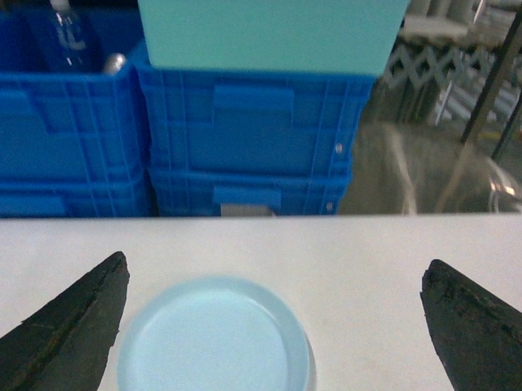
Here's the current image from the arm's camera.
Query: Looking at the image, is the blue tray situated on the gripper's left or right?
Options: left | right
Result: left
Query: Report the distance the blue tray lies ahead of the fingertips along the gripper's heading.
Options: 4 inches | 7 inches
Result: 7 inches
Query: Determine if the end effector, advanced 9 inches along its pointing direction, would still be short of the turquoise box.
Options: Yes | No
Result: Yes
